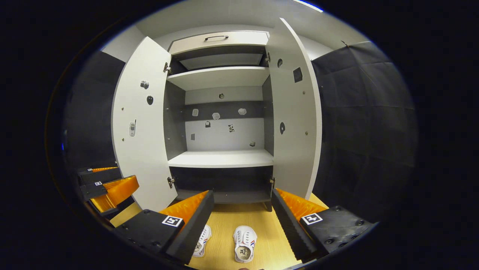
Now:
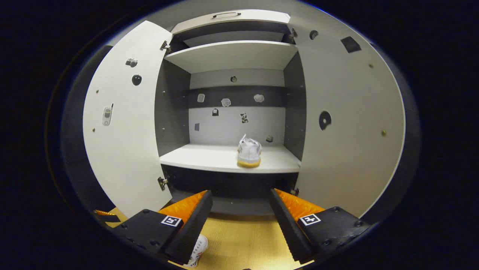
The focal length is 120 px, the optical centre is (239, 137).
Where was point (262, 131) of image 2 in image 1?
[246, 138]
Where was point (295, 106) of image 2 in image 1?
[269, 117]
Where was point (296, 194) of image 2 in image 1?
[275, 183]
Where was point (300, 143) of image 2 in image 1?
[272, 145]
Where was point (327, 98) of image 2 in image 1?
[284, 113]
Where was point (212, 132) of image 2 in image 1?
[205, 140]
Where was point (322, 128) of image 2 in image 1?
[281, 133]
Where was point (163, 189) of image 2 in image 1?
[171, 187]
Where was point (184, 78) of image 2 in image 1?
[181, 95]
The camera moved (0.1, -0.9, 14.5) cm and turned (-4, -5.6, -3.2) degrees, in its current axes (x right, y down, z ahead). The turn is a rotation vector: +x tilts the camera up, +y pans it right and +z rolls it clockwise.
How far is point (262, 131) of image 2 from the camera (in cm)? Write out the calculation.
Same point in image 1: (246, 138)
Lens distortion: small
Without the rotation = (246, 138) rotated by (4, 5.6, 3.2) degrees = (258, 130)
Parallax in x = 258 - 262 = -4 px, too small to triangulate
Depth by eye ≈ 58.6 cm
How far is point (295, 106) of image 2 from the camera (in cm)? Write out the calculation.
Same point in image 1: (269, 117)
Lens distortion: too large to triangulate
Depth by eye ≈ 40.8 cm
